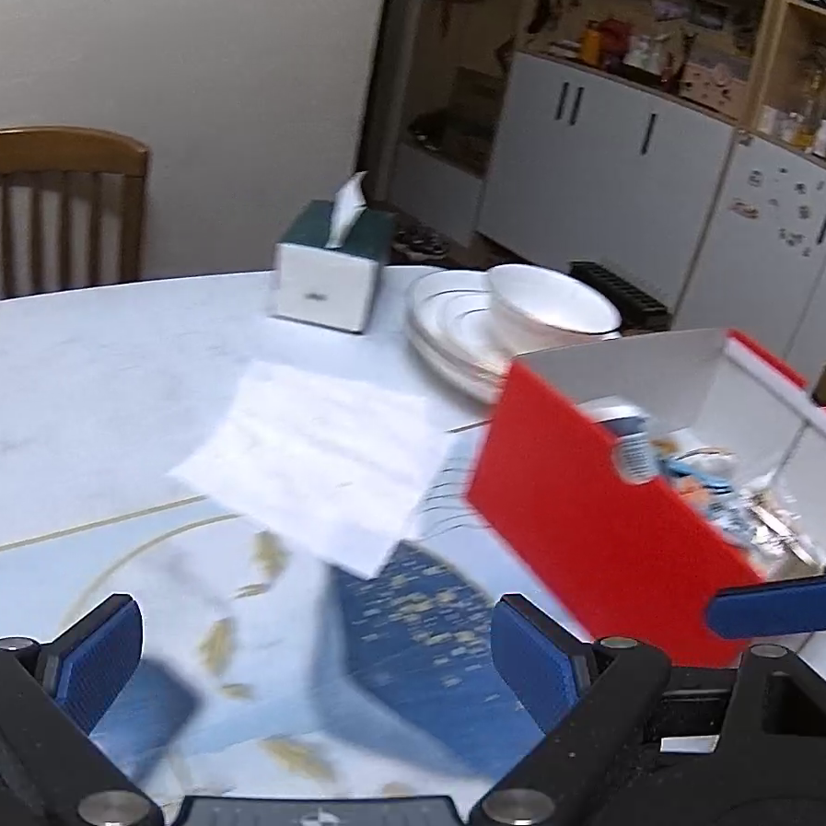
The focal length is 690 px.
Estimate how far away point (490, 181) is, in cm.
262.0
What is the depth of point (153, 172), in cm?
120.7
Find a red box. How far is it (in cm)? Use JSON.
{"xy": [619, 552], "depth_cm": 33.8}
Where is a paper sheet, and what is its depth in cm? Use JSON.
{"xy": [327, 460], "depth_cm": 45.8}
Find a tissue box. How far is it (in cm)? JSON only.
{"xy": [322, 285], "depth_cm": 59.1}
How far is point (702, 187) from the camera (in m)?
1.820
